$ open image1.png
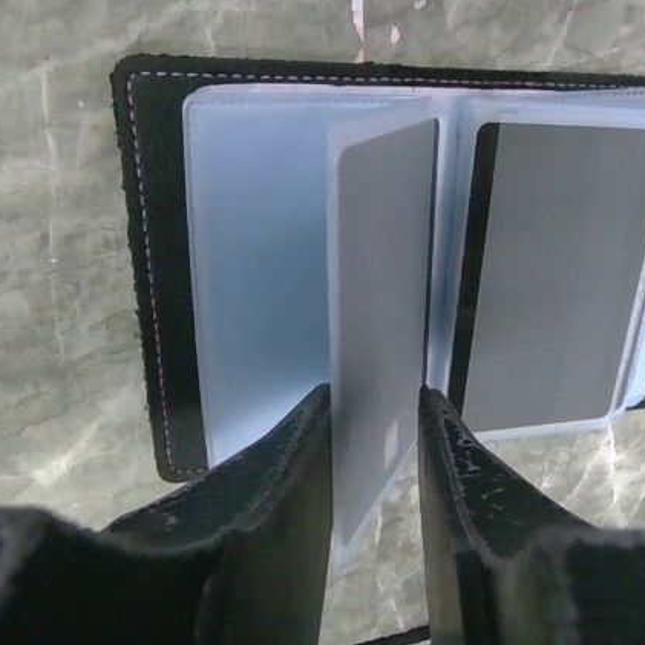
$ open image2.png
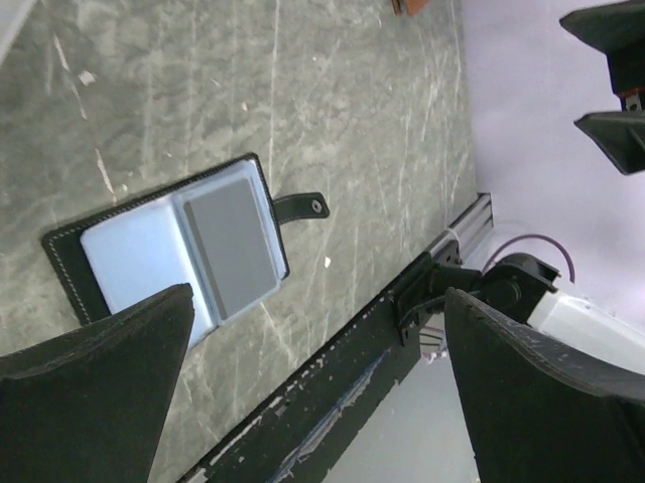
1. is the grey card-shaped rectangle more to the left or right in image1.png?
right
